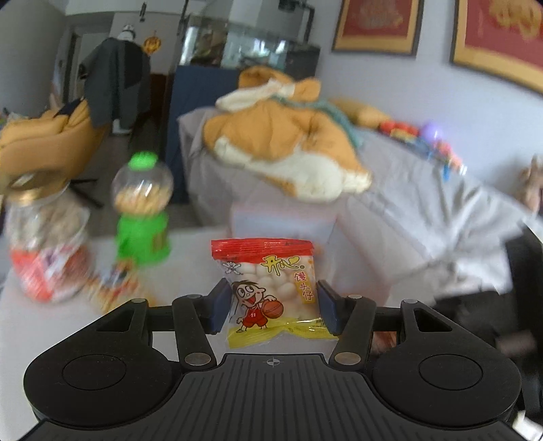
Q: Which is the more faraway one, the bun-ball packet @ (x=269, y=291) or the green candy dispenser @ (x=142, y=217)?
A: The green candy dispenser.
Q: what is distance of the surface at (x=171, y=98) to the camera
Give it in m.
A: ~1.248 m.
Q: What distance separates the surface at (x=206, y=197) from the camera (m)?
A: ~1.159 m.
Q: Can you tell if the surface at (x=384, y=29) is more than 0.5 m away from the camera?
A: Yes.
